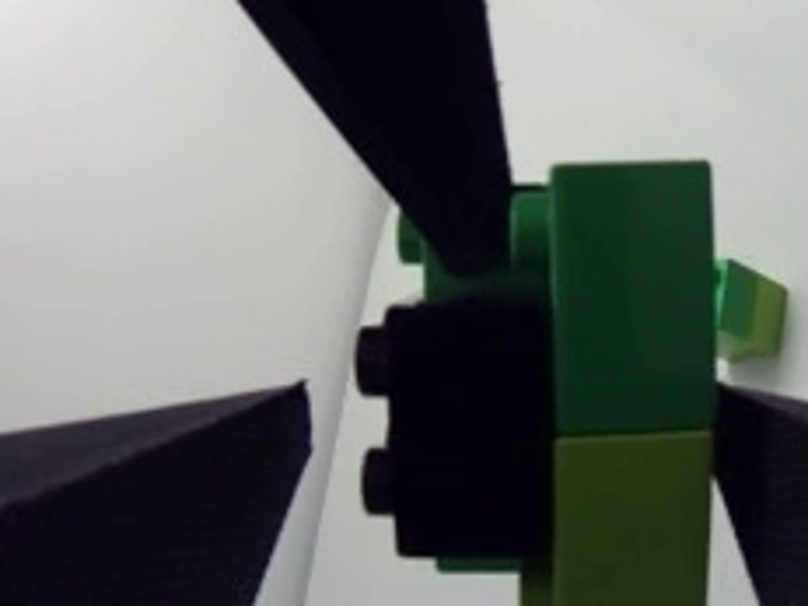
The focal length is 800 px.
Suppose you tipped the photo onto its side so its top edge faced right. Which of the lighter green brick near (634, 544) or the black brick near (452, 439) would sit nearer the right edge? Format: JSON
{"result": "the black brick"}
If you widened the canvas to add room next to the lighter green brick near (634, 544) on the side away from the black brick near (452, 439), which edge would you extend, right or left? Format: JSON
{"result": "right"}
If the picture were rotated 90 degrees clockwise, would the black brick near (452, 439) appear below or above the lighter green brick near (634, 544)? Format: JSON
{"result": "above"}
